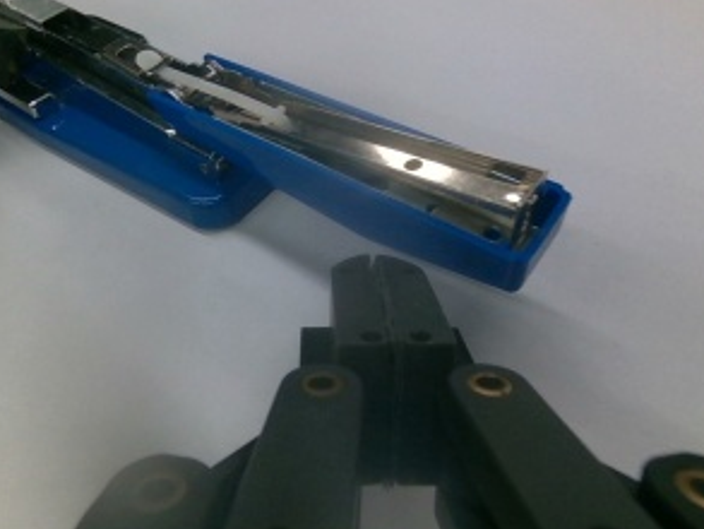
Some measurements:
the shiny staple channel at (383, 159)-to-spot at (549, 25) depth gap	4 inches.
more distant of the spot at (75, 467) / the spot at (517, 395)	The spot at (75, 467).
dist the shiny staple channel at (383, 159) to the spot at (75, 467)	4 inches.
